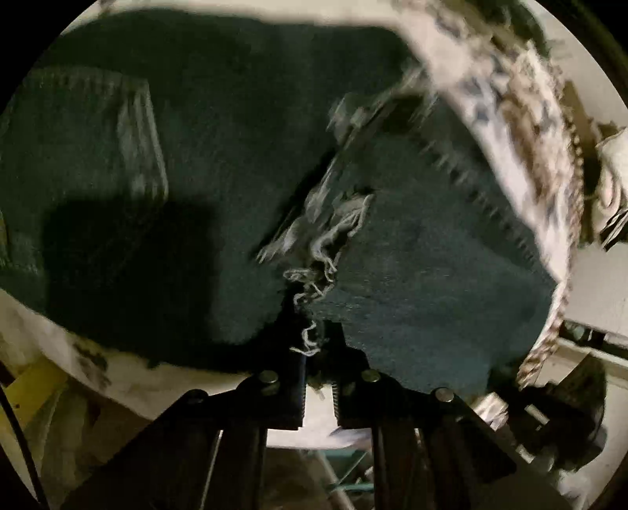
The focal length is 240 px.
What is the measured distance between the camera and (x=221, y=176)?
4.51 inches
